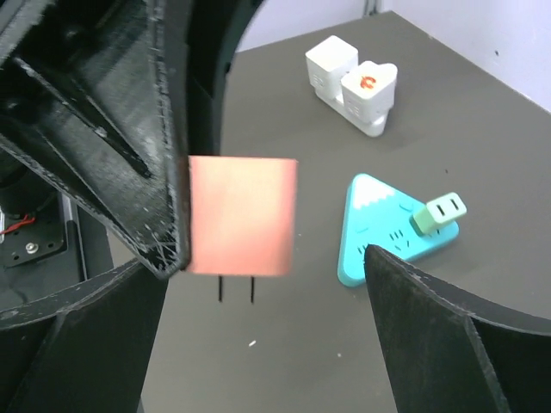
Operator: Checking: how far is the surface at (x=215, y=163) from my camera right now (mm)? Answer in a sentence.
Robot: The z-distance from the camera to the surface at (x=215, y=163) is 112 mm.
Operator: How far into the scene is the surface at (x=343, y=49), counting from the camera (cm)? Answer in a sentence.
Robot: From the viewpoint of this photo, the surface at (x=343, y=49) is 51.2 cm away.
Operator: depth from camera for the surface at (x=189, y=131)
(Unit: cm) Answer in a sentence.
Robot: Along the camera's viewing axis, the surface at (x=189, y=131) is 13.7 cm out.
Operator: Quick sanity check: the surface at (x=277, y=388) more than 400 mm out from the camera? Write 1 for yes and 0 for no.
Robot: 0
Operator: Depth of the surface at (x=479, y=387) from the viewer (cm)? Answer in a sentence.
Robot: Seen from the camera, the surface at (x=479, y=387) lies at a depth of 6.7 cm.
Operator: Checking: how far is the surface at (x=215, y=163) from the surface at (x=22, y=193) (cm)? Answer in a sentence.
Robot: As the crow flies, the surface at (x=215, y=163) to the surface at (x=22, y=193) is 42.7 cm.
